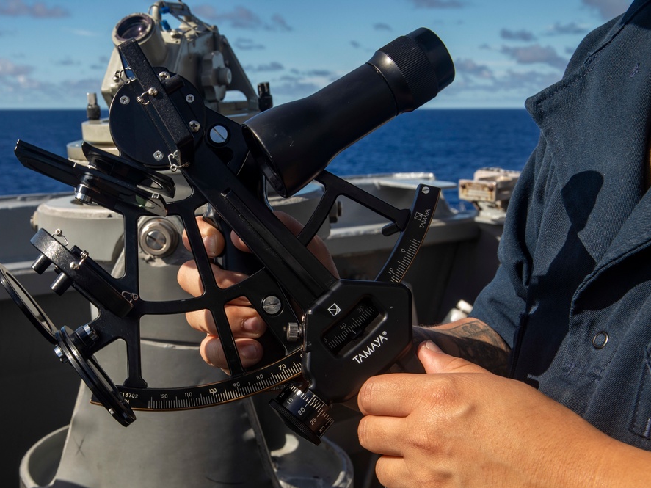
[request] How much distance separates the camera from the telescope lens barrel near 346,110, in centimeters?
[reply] Looks like 75.5 centimeters.
